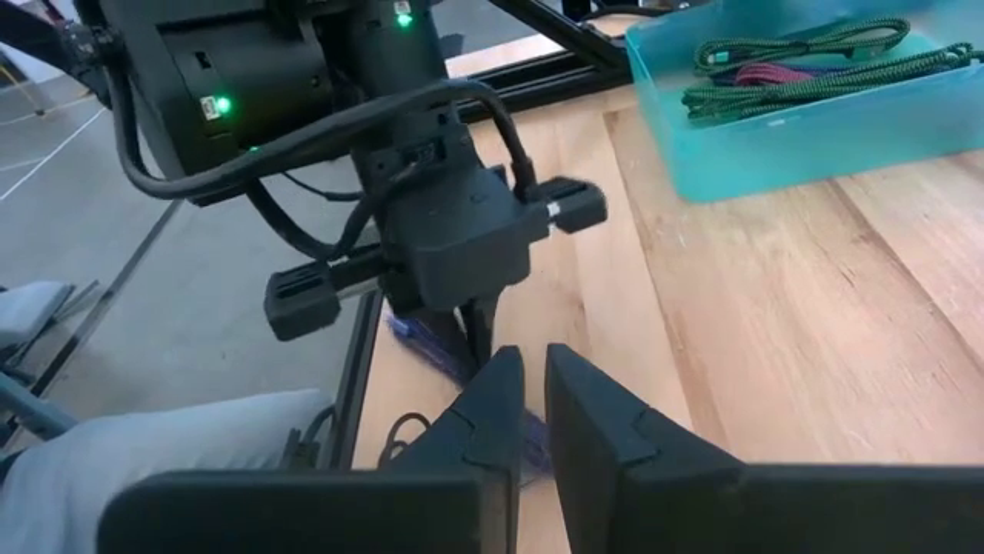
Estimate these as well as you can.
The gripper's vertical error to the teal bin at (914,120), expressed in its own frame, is 4.0 cm up.
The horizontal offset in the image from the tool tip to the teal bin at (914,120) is 25.7 cm to the right.
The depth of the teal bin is 31.2 cm.
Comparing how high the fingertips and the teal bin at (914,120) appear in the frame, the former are lower.
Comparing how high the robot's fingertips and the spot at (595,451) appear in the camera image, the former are higher.
